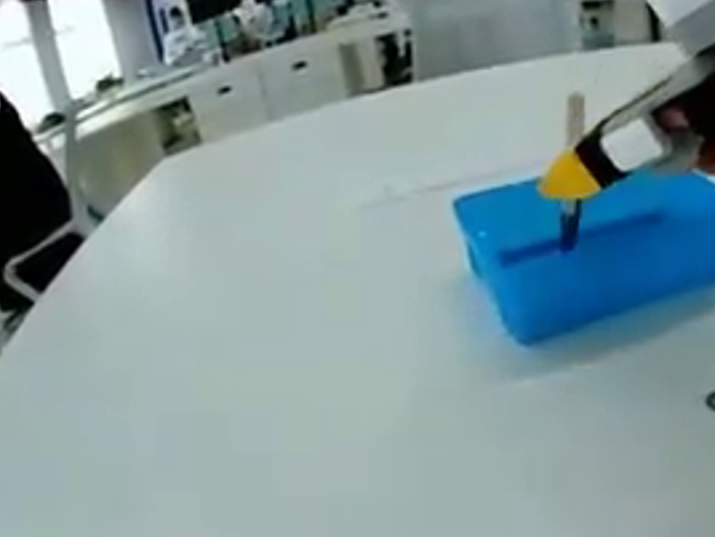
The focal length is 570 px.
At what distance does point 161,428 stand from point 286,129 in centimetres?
72.7

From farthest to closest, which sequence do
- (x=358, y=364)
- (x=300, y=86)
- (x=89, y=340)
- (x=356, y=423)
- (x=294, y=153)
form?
1. (x=300, y=86)
2. (x=294, y=153)
3. (x=89, y=340)
4. (x=358, y=364)
5. (x=356, y=423)

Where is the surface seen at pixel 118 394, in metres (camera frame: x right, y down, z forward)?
(-0.197, 0.094, 0.419)

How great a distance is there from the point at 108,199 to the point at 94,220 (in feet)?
5.206

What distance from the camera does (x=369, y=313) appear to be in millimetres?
407

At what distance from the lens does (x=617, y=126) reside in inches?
9.44

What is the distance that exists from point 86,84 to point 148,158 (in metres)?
2.677

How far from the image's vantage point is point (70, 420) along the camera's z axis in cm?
40.9

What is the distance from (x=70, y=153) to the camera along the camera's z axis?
172.3cm

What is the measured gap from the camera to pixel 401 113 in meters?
0.880

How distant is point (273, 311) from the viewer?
1.477ft

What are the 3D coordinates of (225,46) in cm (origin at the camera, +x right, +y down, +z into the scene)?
(-140.3, -212.0, 516.9)

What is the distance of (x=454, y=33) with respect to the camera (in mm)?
1622

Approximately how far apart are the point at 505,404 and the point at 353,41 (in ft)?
8.649

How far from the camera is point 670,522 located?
193 mm

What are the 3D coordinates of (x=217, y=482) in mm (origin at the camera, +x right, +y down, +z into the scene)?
(-87, 119, 305)

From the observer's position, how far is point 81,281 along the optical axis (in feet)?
2.178

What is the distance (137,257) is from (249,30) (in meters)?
5.157

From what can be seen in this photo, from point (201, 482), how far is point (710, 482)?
27.3 cm

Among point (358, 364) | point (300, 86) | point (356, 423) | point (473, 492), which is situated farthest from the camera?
point (300, 86)

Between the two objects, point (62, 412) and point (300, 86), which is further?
point (300, 86)

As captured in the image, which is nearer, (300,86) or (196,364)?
(196,364)

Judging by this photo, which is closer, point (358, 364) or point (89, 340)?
point (358, 364)
